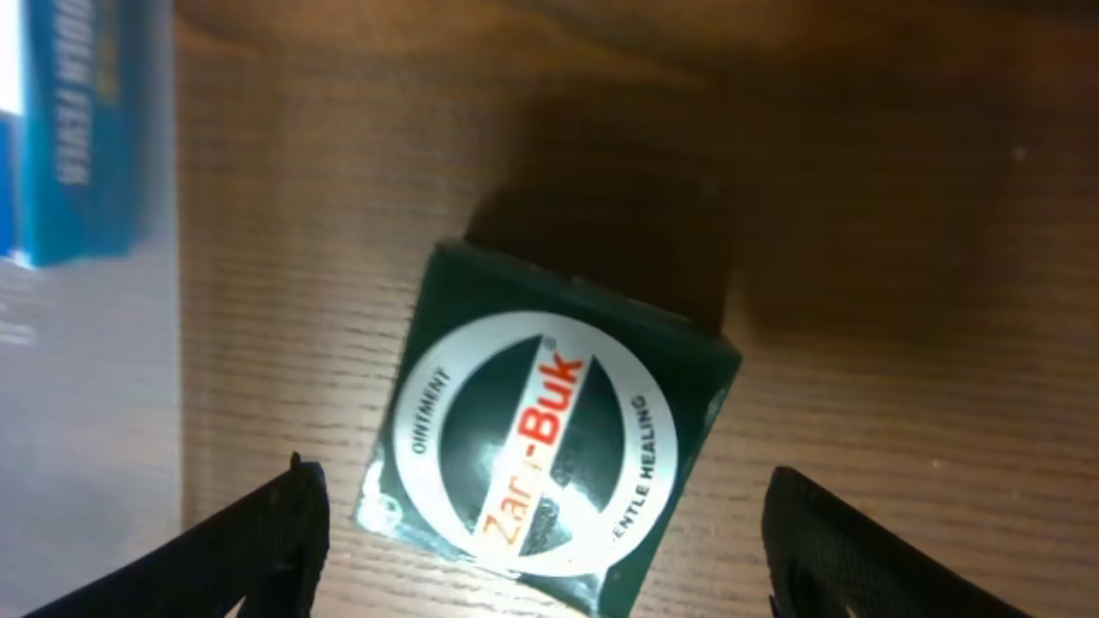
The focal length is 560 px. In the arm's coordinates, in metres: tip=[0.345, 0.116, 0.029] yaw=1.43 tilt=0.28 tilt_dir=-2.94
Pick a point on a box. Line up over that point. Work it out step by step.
Box: pixel (562, 383)
Going straight down, the gripper lands at: (547, 490)
Offset right in the image ≈ 0.002 m
Offset up in the image ≈ 0.020 m
Image right, in the arm's axes = (cos(yaw), sin(yaw)) = (cos(1.43), sin(1.43)) = (0.140, 0.990)
Image up, in the arm's axes = (-sin(yaw), cos(yaw)) = (-0.990, 0.140)
Move = offset right × image right + offset up × image up = 0.002 × (0.140, 0.990) + 0.020 × (-0.990, 0.140) = (-0.020, 0.005) m
Target = tip + move = (0.345, 0.116) + (-0.020, 0.005) = (0.325, 0.121) m
Distance to move = √((-0.020)² + 0.005²) = 0.021 m
Lined up to begin with (within 0.02 m)? 0.021 ≥ 0.02, so no
